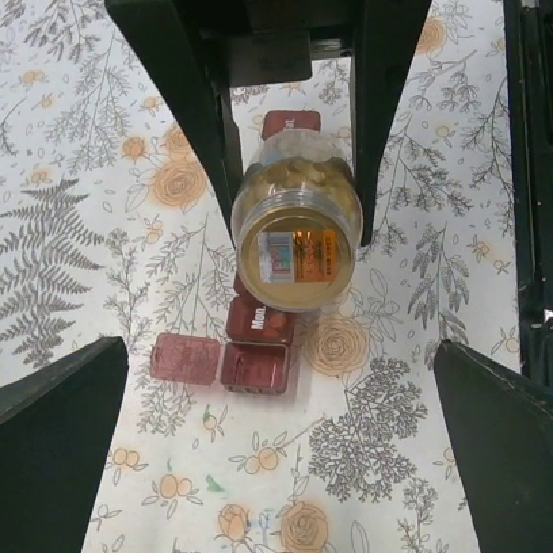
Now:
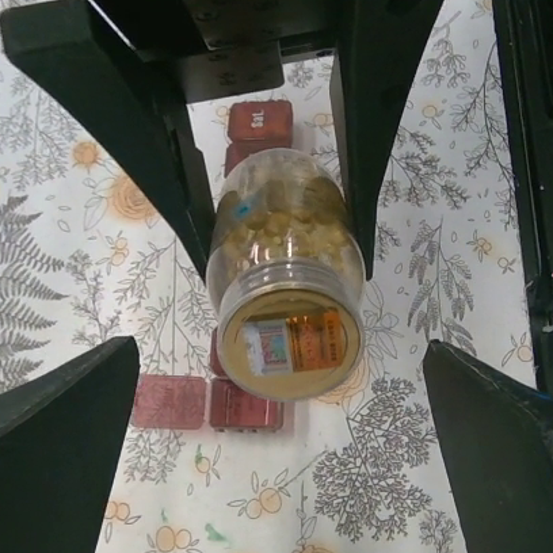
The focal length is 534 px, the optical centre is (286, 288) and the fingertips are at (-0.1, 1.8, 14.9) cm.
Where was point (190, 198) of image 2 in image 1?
[225, 153]
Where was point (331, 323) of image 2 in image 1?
[328, 240]
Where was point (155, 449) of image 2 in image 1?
[167, 405]
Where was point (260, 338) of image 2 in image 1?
[271, 247]
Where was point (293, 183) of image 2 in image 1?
[312, 147]
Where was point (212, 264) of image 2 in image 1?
[238, 203]
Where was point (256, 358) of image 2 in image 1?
[266, 265]
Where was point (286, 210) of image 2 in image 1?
[303, 172]
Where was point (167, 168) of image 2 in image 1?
[210, 122]
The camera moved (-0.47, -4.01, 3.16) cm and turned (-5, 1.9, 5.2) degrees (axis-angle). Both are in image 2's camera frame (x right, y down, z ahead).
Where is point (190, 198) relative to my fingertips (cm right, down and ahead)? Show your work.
Same point in image 1: (225, 153)
Lens distortion: small
Corrected for the turn = (225, 153) rotated by (5, -1.9, -5.2) degrees = (191, 109)
Shift in y = 109 - 198 = -89 px
Pixels from centre = 109 - 288 = -179 px
Depth = (focal length × move down - pixels from centre × move ahead) / shift = (534 × (-4.01) - (-179) × 3.16) / (-89) = (-2141.34 - (-565.64)) / (-89) = -1575.7 / (-89) = 17.7 cm
Right of the camera = (x - centre x) × depth / focal length = (190 - 286) × 17.7 / 534 = -3.2 cm
Down from the camera = (y - centre y) × depth / focal length = (198 - 288) × 17.7 / 534 = -3.0 cm
From the fingertips = (right, down, depth) - fingertips = (-3.2, -3.0, 17.7) - (-0.1, 1.8, 14.9) = (-3.1, -4.8, 2.8) cm
Between the fingers? no
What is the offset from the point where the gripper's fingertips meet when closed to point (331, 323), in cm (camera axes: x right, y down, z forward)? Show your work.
Same point in image 1: (328, 240)
Lens distortion: small
Corrected for the turn = (328, 240) rotated by (5, -1.9, -5.2) degrees = (304, 190)
Shift in y = 190 - 323 = -133 px
Pixels from centre = 190 - 288 = -98 px
Depth = (focal length × move down - pixels from centre × move ahead) / shift = (534 × (-4.01) - (-98) × 3.16) / (-133) = (-2141.34 - (-309.68)) / (-133) = -1831.66 / (-133) = 13.8 cm
Right of the camera = (x - centre x) × depth / focal length = (331 - 286) × 13.8 / 534 = 1.2 cm
Down from the camera = (y - centre y) × depth / focal length = (323 - 288) × 13.8 / 534 = 0.9 cm
From the fingertips = (right, down, depth) - fingertips = (1.2, 0.9, 13.8) - (-0.1, 1.8, 14.9) = (1.3, -0.9, -1.1) cm
Between the fingers? maybe
